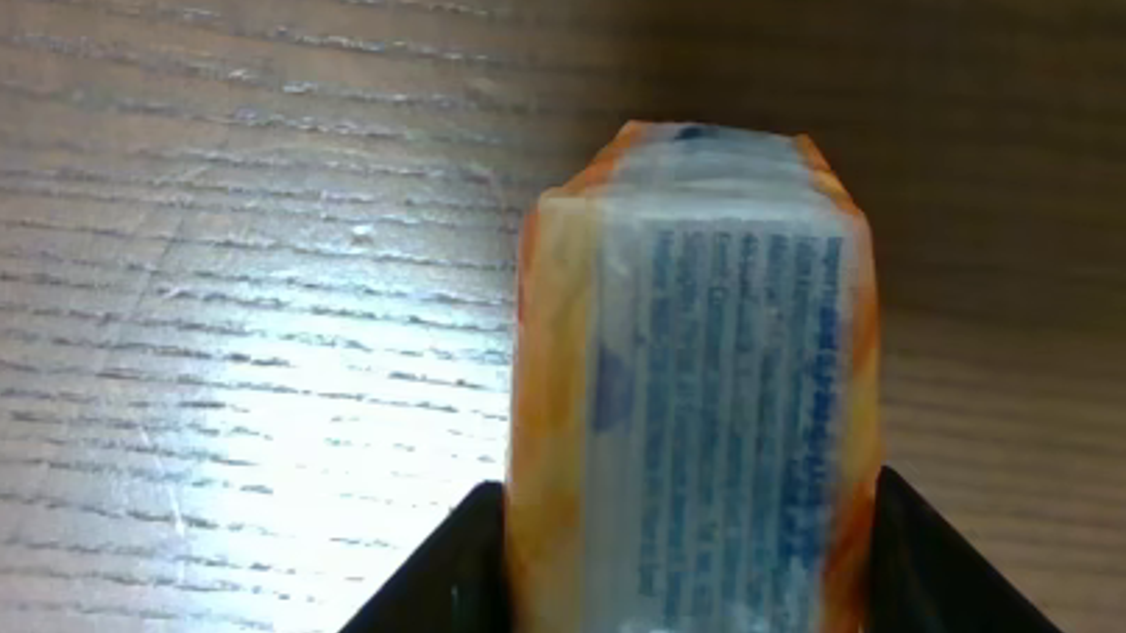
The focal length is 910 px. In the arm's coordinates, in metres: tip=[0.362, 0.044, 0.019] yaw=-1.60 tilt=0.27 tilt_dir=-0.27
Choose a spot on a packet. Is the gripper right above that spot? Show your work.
Packet: at (695, 355)
Where the gripper would land: (664, 554)
Offset right in the picture ≈ 0.001 m
Offset up in the picture ≈ 0.028 m
Picture right, in the arm's axes = (cos(yaw), sin(yaw)) = (cos(-1.60), sin(-1.60)) = (-0.029, -1.000)
Picture up, in the arm's axes = (-sin(yaw), cos(yaw)) = (1.000, -0.029)
Move = offset right × picture right + offset up × picture up = 0.001 × (-0.029, -1.000) + 0.028 × (1.000, -0.029) = (0.028, -0.002) m
Target = tip + move = (0.362, 0.044) + (0.028, -0.002) = (0.390, 0.042) m
Distance to move = √(0.028² + (-0.002)²) = 0.028 m
Lined up (within 0.02 m)? 0.028 ≥ 0.02, so no
